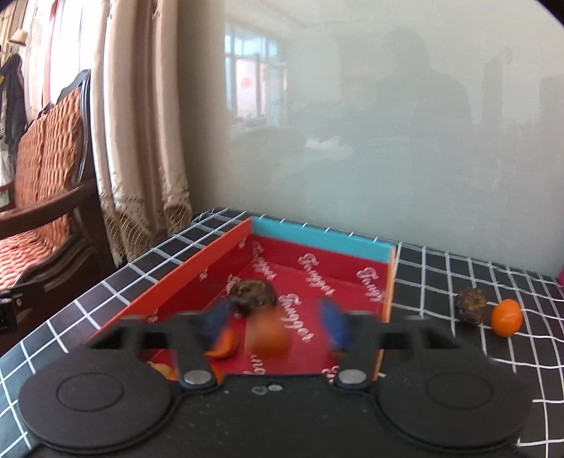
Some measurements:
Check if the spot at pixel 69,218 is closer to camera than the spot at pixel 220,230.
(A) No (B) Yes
A
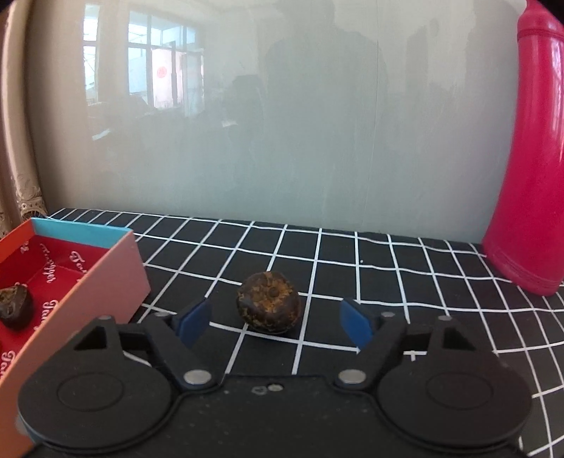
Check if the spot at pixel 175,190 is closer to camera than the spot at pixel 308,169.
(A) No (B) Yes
A
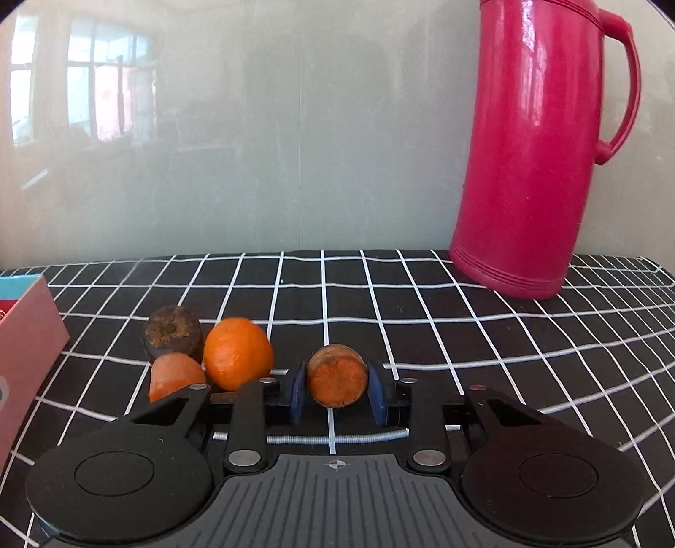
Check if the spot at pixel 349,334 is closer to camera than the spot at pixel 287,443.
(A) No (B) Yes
A
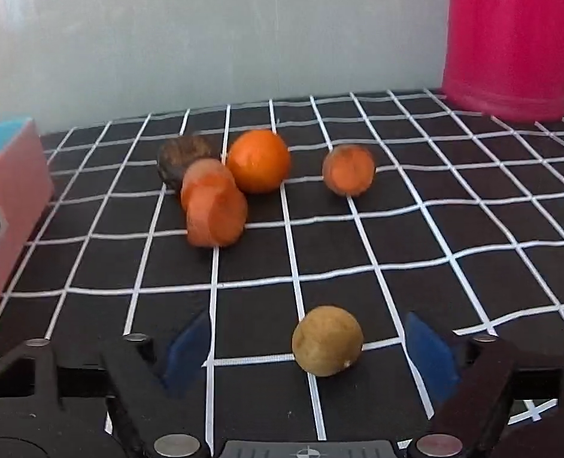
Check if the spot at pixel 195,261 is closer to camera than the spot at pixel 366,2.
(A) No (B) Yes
B
